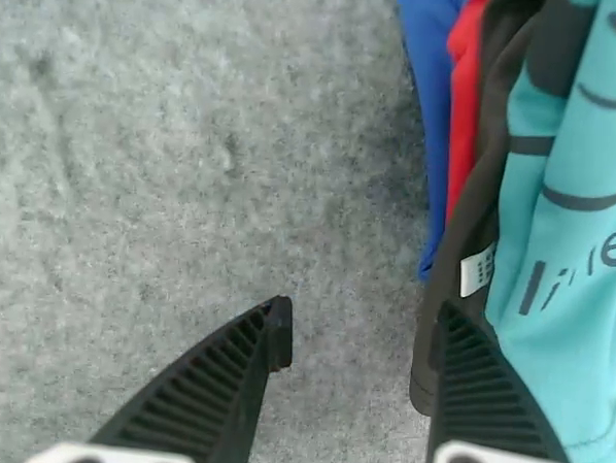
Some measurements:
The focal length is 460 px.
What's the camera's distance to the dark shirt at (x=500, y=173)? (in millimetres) Looks like 124 mm.
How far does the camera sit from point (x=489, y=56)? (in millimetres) Around 133 mm.
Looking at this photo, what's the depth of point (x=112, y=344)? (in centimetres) 20.3 cm or so.
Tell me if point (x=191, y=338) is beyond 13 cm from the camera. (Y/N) Y
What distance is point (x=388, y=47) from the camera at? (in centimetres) I'd say 18.0 cm.
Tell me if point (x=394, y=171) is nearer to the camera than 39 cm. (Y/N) Y
